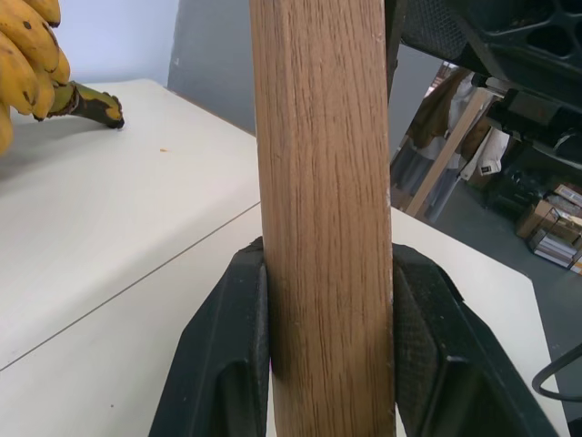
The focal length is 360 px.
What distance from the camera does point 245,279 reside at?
3.11 inches

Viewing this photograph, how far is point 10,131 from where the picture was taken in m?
0.333

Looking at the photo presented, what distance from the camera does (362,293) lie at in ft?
0.250

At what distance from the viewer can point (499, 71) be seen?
3.50 inches

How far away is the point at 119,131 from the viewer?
545 millimetres

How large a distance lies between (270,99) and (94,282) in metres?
0.290

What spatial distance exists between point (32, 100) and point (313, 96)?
1.199 ft

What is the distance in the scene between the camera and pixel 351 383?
7.7 centimetres

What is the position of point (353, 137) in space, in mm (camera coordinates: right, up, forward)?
(14, 19, 80)

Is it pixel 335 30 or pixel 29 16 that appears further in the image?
pixel 29 16

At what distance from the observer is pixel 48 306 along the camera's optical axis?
0.277 meters

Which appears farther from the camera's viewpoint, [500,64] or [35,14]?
[35,14]

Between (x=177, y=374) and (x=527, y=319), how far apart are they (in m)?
0.533

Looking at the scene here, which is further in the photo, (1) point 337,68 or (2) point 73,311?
(2) point 73,311

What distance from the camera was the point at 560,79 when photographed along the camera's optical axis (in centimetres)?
8.4

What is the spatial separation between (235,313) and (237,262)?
0.81 inches

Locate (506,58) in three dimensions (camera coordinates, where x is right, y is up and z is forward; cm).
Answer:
(5.2, 3.9, 8.4)

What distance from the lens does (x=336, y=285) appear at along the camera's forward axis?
3.00 inches

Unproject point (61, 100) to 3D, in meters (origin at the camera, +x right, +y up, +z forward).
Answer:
(-0.288, 0.150, 0.436)

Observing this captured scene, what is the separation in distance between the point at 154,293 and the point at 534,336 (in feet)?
1.469
